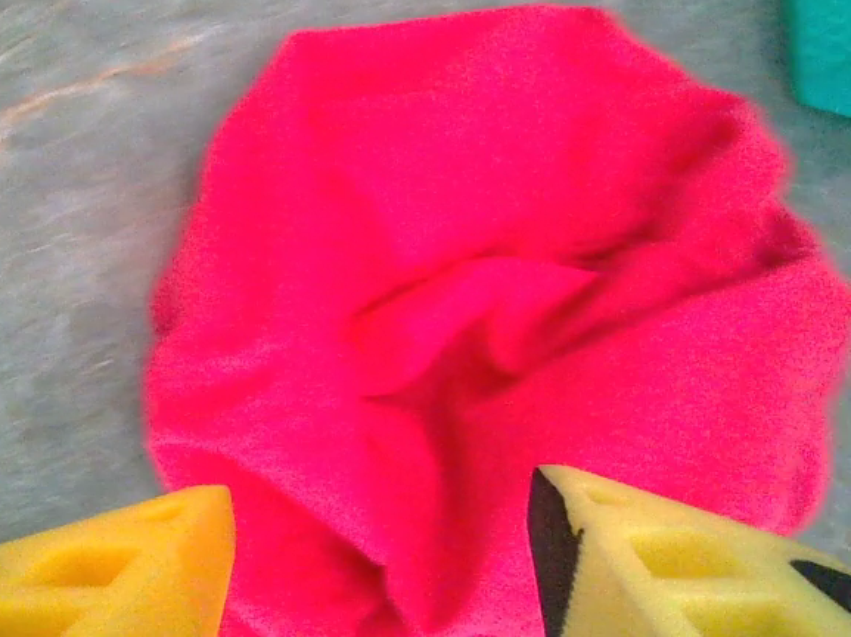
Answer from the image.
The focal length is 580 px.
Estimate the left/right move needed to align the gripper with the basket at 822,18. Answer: 27.9 centimetres to the right
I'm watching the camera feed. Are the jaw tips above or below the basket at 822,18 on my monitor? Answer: below
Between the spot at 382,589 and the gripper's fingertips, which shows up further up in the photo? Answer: the gripper's fingertips
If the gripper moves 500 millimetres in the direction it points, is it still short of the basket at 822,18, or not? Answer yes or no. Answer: no
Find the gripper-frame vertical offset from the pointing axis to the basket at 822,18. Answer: 6.5 centimetres up
